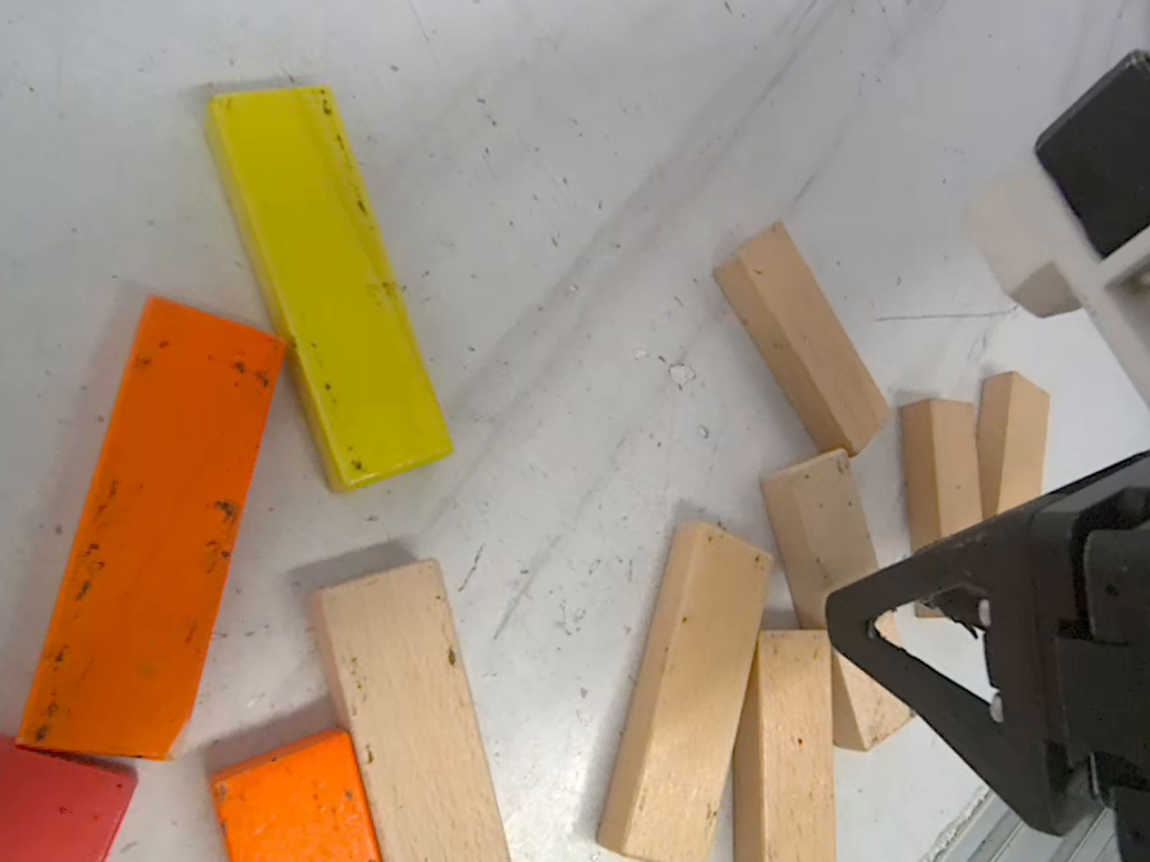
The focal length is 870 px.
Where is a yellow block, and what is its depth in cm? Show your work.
Location: (289, 168)
Edges: (267, 299), (386, 258)
Size in the image = sqrt((386 - 267)^2 + (299 - 258)^2) = 126 px
Physical size ≈ 2.9 cm
Depth = focal length * physical size / size in the image = 870 * 2.9 / 126 = 20.0 cm
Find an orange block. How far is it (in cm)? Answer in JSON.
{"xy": [289, 803], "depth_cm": 18.8}
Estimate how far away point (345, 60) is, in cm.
22.7
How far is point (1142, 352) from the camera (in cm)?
17.8
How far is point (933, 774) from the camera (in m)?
0.317
